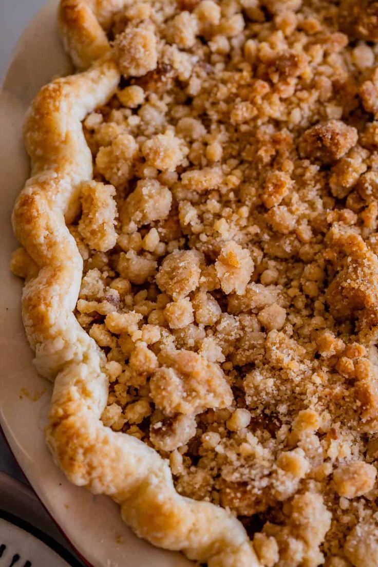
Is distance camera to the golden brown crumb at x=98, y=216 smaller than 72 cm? yes
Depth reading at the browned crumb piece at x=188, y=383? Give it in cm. around 32.5 cm
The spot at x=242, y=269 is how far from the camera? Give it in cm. around 34.6 cm
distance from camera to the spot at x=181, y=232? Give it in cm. around 36.2 cm
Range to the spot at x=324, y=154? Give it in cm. around 36.7 cm
